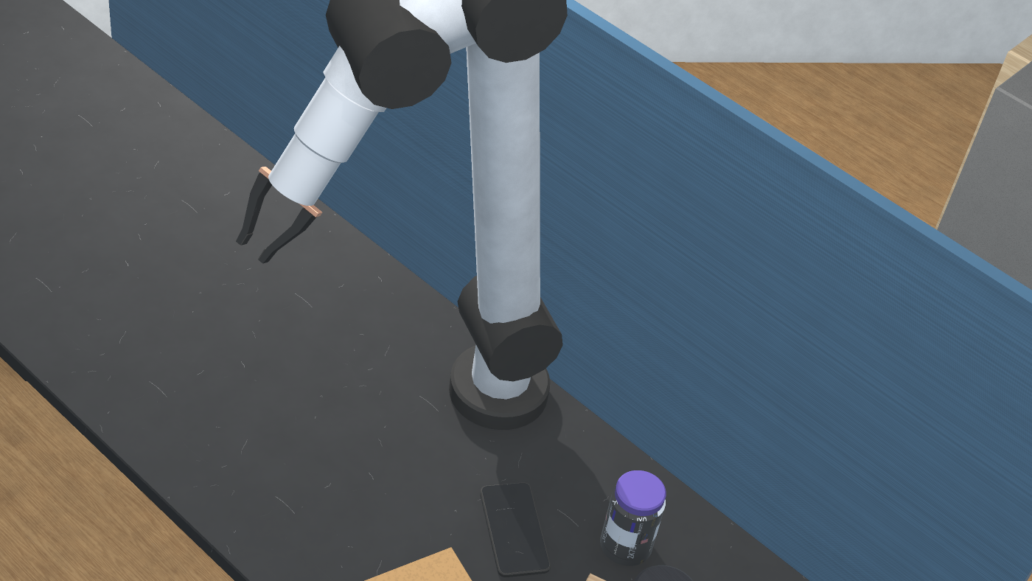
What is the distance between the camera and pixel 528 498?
6.863 ft

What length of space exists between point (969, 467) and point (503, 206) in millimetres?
687

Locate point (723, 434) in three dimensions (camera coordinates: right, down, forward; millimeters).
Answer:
(306, 212, 2340)

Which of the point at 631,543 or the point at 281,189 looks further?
the point at 631,543

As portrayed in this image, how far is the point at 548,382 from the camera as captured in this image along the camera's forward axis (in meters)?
2.206

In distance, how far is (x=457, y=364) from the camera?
86.90 inches

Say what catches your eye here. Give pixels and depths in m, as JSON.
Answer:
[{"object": "jar", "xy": [633, 517], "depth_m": 1.969}]

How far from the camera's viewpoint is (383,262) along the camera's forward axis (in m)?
2.383

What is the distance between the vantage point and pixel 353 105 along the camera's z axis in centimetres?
173.9

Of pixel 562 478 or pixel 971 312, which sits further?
pixel 562 478

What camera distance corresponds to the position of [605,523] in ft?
6.644

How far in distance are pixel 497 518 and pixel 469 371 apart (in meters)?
0.233

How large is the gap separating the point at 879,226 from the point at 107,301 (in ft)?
3.539

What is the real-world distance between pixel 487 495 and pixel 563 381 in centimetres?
50.3

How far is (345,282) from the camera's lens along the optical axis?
2344 millimetres

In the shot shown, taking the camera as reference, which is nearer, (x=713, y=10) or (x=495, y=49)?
(x=495, y=49)

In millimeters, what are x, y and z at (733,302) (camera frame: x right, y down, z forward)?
(300, 17, 2189)

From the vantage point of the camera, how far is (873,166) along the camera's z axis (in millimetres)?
4188
